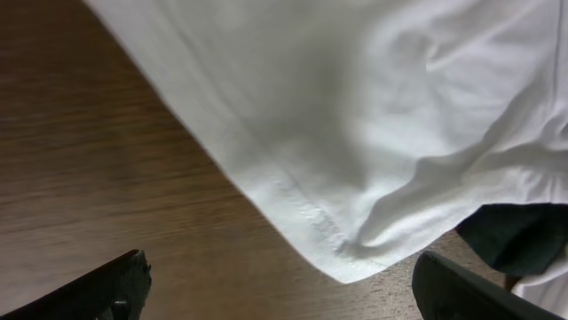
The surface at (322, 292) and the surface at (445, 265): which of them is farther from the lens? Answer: The surface at (322, 292)
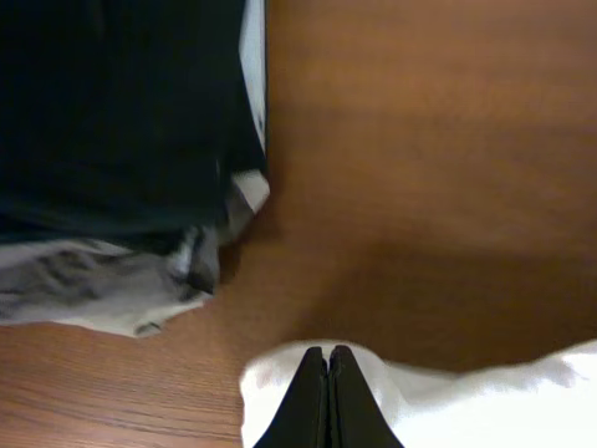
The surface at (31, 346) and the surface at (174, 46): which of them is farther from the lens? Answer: The surface at (31, 346)
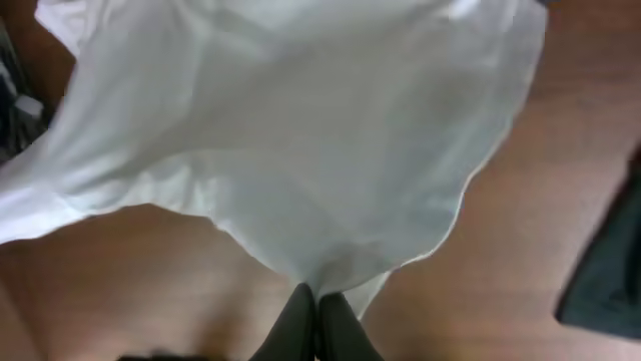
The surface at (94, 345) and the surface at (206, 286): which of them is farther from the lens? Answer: The surface at (94, 345)
